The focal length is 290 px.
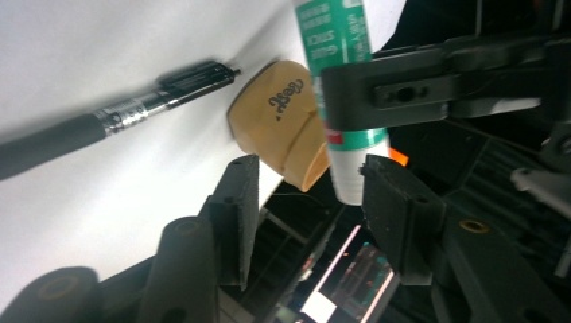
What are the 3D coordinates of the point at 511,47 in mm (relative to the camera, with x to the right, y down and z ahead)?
(60, -30, 78)

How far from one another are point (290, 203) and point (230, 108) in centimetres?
165.0

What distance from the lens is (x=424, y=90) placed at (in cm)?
9.2

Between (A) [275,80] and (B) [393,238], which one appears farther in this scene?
(A) [275,80]

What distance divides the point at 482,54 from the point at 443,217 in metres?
0.046

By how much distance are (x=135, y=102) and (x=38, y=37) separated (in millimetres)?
44

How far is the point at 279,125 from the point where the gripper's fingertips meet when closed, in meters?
0.098

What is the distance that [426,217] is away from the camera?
0.243ft

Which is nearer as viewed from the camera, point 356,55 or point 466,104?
point 466,104

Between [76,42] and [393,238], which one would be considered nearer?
[393,238]

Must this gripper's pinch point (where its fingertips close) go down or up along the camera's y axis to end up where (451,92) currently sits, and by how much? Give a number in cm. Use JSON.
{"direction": "up", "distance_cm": 2.7}

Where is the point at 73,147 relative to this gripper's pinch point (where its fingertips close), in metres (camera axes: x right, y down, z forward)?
(-0.095, -0.012, 0.005)

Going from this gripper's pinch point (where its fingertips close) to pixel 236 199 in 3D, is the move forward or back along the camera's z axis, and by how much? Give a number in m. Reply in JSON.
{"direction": "back", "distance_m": 0.036}

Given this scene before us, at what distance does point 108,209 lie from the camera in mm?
169

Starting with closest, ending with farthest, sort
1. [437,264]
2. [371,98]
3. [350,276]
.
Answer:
[437,264] < [371,98] < [350,276]

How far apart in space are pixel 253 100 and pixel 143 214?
111 mm

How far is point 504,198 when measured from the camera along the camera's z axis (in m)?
2.785

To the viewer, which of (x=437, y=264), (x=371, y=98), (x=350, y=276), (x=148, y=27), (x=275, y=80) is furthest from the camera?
(x=350, y=276)

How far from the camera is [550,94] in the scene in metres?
0.076

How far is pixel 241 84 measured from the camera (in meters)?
0.215

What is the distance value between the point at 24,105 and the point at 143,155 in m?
0.068

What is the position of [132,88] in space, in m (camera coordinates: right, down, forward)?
(-0.071, -0.034, 0.137)

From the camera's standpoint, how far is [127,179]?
16.9 cm

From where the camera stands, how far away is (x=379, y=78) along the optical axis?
0.306 ft

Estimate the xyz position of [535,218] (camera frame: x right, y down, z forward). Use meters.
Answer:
(2.368, 0.547, 2.745)

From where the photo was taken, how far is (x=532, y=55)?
0.254 feet

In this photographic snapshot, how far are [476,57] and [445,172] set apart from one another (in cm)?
191.2
